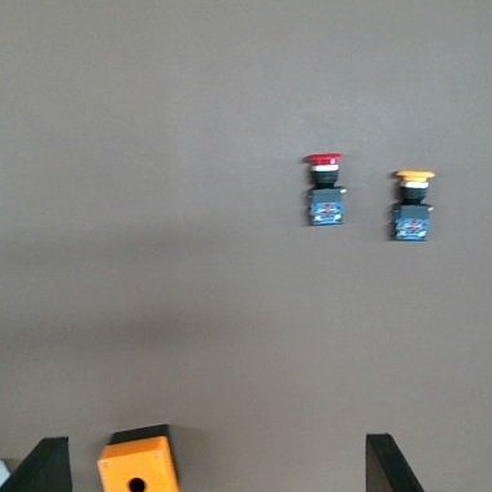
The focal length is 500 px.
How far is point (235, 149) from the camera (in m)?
0.566
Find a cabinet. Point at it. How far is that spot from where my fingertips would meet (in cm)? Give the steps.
Where the fingertips would meet: at (217, 444), depth ≈ 16.4 cm
Cabinet: at (140, 473), depth ≈ 55.6 cm
Forward = object depth - fingertip depth = 55.6 - 16.4 = 39.2 cm
Right of the fingertips ≈ -11.2 cm
Down from the fingertips ≈ 17.6 cm
Straight-line distance = √(forward² + right² + down²) = √(39.2² + (-11.2)² + 17.6²) = 44.4 cm
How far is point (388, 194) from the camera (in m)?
0.576
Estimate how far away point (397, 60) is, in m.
0.553
